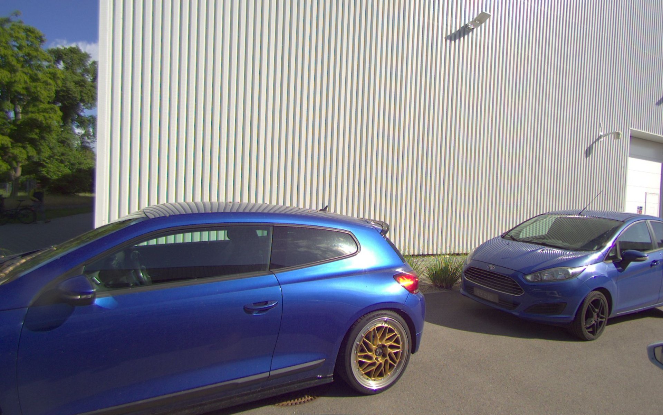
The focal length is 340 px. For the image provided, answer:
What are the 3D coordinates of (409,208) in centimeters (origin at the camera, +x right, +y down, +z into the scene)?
(188, -4, 855)

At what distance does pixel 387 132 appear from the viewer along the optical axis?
8.18 metres

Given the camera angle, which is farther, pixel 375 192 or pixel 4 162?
pixel 4 162

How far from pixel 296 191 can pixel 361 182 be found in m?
1.56

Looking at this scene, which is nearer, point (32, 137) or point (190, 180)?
point (190, 180)

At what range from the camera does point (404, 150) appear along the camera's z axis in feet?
27.5

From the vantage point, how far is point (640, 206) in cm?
1437

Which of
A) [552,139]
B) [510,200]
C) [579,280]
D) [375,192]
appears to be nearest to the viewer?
[579,280]

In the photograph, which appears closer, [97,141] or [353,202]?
[97,141]

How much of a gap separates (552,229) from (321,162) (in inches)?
179

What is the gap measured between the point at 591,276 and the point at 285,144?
5.50m

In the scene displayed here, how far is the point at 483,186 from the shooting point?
9.60 meters

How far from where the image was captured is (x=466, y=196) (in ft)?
30.6

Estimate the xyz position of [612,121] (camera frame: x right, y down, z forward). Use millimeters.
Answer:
(9956, -3035, 12167)

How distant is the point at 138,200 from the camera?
601 centimetres

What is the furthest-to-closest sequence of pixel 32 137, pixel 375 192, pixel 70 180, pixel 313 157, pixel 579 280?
pixel 70 180 → pixel 32 137 → pixel 375 192 → pixel 313 157 → pixel 579 280

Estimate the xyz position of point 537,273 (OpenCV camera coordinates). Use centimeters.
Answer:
(241, 72, 402)

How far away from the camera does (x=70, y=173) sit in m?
49.8

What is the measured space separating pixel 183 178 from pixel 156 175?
0.45 meters

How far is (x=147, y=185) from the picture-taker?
20.0 feet

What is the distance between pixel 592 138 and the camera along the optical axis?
1167cm

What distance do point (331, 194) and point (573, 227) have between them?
4510mm

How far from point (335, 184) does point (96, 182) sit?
176 inches
